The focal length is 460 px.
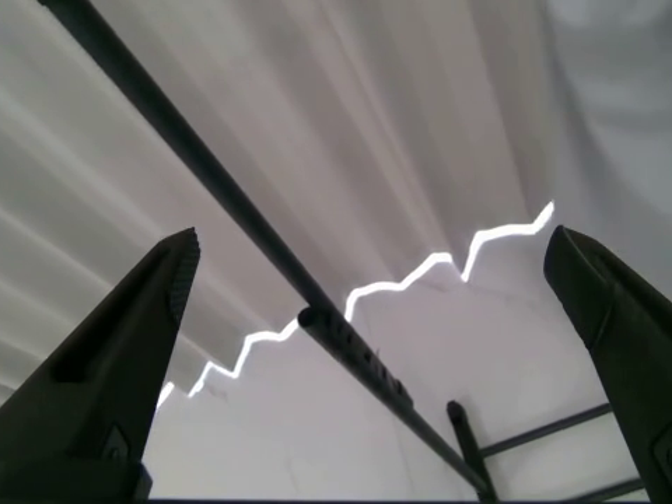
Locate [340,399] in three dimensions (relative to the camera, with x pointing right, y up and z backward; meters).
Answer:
(0.013, -0.388, -1.193)

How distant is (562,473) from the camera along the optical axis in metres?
0.88

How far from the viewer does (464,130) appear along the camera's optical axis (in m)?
1.05

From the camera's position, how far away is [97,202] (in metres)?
1.01

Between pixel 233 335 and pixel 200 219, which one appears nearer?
pixel 200 219

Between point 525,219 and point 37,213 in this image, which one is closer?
point 37,213

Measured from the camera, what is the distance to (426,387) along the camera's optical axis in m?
1.11

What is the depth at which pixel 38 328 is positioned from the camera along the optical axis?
3.880 feet

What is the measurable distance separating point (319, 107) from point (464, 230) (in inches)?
21.40

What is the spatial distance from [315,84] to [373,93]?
0.403 feet

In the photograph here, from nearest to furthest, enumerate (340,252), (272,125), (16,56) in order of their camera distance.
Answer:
(16,56)
(272,125)
(340,252)

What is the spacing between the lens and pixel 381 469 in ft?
3.38

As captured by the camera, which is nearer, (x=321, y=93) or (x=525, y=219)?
(x=321, y=93)

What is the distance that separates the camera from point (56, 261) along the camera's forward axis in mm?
1068

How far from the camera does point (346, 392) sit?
1203 mm

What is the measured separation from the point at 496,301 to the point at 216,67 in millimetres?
857

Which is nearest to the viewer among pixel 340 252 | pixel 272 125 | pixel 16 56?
pixel 16 56

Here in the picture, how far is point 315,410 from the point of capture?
1207mm

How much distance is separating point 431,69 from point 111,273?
0.89m

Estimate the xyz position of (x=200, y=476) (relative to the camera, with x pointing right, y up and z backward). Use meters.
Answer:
(-0.369, -0.615, -1.236)

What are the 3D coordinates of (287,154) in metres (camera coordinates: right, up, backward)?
(-0.107, 0.218, -1.021)

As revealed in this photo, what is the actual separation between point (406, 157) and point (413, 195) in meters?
0.12

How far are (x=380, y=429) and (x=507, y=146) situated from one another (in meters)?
0.75
